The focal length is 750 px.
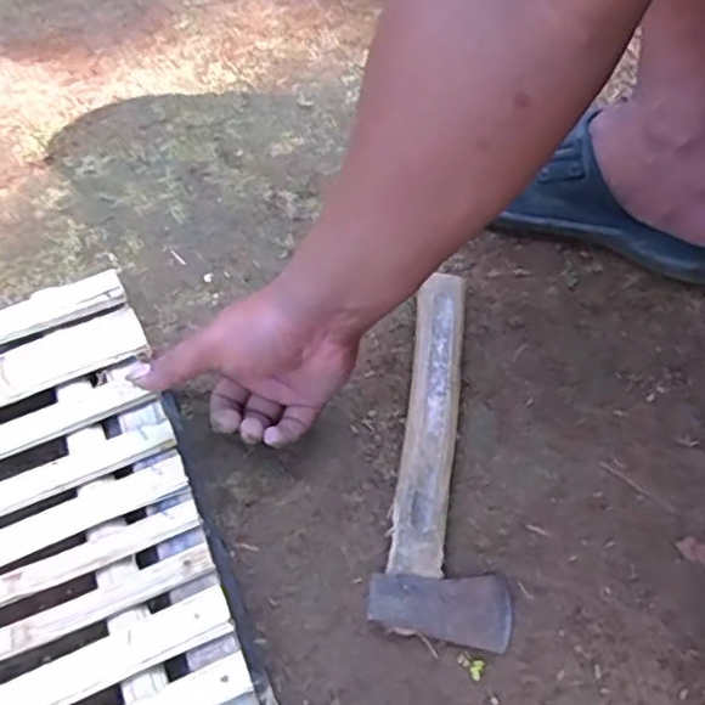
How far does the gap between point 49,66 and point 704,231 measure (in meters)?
0.637

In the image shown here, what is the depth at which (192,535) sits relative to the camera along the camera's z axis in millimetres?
473

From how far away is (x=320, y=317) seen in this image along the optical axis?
17.69 inches

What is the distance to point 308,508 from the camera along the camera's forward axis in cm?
52.0

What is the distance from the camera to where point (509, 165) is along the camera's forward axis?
0.359 meters

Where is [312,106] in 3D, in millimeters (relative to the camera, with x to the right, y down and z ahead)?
(-38, -236, 725)

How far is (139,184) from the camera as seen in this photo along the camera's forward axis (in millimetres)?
682

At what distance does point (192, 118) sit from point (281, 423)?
1.197 ft

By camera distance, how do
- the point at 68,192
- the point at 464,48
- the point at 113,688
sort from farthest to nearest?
the point at 68,192 > the point at 113,688 > the point at 464,48

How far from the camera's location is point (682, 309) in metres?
0.581

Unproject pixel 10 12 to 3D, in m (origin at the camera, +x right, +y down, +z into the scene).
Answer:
(-0.368, -0.366, 0.813)

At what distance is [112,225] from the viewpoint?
65.7cm

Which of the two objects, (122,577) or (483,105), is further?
(122,577)

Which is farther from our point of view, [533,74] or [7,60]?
[7,60]

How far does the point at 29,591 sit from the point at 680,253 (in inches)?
19.73

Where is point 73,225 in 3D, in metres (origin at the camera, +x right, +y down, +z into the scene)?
(-0.243, -0.111, 0.657)

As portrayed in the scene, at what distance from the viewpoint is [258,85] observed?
0.751 m

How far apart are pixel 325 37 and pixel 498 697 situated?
25.10 inches

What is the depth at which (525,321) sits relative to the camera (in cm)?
59.2

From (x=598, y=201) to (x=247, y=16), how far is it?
45.2 centimetres

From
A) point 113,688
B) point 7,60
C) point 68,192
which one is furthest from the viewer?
point 7,60

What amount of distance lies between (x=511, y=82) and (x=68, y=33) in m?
0.636

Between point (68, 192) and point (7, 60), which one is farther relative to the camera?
point (7, 60)
